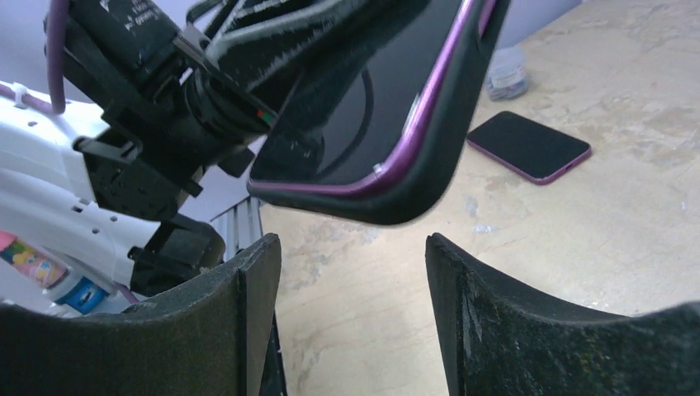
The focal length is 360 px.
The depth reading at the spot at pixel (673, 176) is 31.0 cm.
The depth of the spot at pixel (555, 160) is 38.0 cm.
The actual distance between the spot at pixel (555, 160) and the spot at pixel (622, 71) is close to 18.3 cm.
